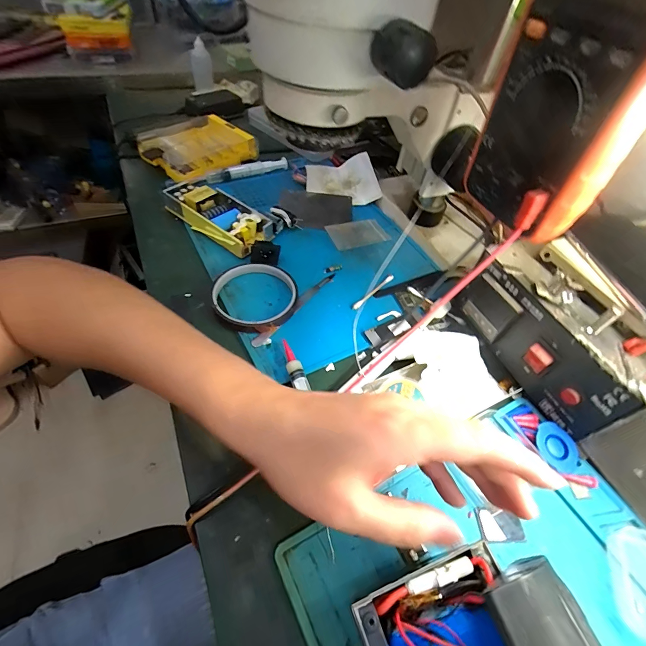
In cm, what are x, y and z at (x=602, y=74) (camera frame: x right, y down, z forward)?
(13.8, -12.3, 17.0)

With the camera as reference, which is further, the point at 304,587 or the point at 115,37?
the point at 115,37

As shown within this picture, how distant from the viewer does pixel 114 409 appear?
3.482ft

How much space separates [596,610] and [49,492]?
1.235 meters

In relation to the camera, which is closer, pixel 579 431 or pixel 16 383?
pixel 579 431

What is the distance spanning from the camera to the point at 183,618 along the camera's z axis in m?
0.380

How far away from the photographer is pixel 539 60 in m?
0.192

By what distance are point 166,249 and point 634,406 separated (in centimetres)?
45.3

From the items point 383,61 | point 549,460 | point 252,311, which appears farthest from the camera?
point 252,311

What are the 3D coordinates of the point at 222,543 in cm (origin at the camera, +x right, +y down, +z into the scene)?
(-6.5, 14.4, 22.4)

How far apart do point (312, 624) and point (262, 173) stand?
0.506 m

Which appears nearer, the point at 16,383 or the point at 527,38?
the point at 527,38

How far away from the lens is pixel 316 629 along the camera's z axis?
0.658 ft

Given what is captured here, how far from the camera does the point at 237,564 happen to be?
21.4 cm

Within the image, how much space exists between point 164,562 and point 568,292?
536 millimetres

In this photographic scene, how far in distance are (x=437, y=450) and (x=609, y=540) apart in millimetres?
194

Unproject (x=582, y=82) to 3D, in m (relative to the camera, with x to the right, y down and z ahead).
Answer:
(0.135, -0.125, 0.178)

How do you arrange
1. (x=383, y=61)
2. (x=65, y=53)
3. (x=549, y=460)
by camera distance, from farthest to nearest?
(x=65, y=53), (x=549, y=460), (x=383, y=61)

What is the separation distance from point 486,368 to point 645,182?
31.8 cm

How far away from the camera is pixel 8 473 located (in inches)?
37.04

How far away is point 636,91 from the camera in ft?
0.540

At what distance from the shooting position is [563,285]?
26.4 centimetres

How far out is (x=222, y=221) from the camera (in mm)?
405
